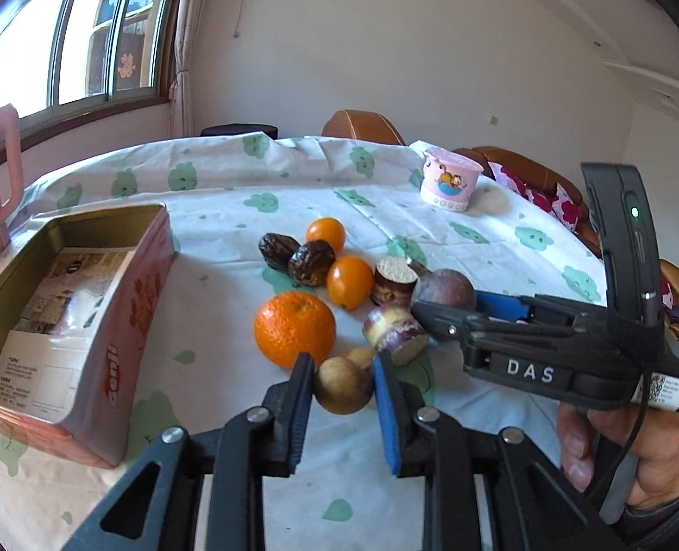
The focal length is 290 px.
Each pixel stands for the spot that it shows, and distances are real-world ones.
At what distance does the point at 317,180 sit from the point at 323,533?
419 millimetres

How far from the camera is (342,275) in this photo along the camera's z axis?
0.641 ft

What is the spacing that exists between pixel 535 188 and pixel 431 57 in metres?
1.637

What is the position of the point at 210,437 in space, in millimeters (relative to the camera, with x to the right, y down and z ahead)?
(-39, 48, 68)

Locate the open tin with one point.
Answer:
[73,306]

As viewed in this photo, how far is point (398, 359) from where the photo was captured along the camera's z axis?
6.27 inches

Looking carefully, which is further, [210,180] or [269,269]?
[210,180]

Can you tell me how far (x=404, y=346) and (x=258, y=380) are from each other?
3.29 inches

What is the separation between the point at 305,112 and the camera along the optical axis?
2.156 m

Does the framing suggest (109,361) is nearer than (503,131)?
Yes

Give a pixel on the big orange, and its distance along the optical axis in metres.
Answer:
(294,328), 0.140 metres

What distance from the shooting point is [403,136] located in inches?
92.88

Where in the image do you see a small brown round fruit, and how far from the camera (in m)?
(343, 391), 0.101 m

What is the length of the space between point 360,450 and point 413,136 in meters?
2.727

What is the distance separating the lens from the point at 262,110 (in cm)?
208.9

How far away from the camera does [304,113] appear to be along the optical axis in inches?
85.03

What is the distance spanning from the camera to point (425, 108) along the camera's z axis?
2.196 metres

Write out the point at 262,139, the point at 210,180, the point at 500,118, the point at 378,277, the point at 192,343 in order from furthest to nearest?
the point at 500,118
the point at 262,139
the point at 210,180
the point at 378,277
the point at 192,343

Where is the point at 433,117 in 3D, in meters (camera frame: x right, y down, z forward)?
(0.871, -1.490, 2.254)

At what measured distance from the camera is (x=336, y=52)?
185.4cm
